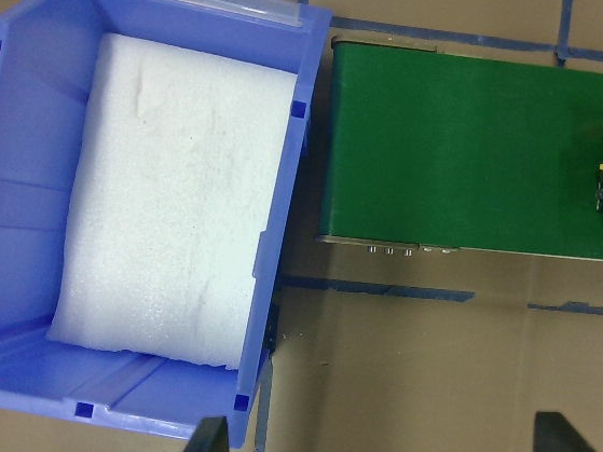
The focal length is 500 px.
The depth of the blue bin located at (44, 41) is 345 millimetres.
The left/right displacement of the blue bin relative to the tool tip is 217 millimetres to the left.
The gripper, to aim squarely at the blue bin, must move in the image up.
